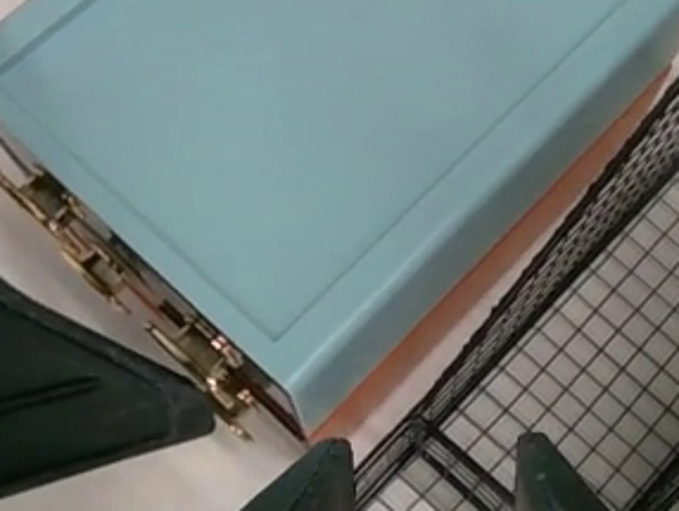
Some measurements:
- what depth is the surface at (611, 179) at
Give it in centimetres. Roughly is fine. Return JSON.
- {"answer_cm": 31}
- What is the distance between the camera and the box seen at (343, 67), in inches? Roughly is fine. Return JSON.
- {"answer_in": 13}
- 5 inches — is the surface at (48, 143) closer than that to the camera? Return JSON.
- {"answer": false}
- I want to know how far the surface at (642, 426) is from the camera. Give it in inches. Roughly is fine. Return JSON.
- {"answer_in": 17}
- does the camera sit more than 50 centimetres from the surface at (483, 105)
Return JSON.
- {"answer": false}
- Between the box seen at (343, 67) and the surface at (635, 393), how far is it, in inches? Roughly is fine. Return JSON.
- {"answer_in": 8}
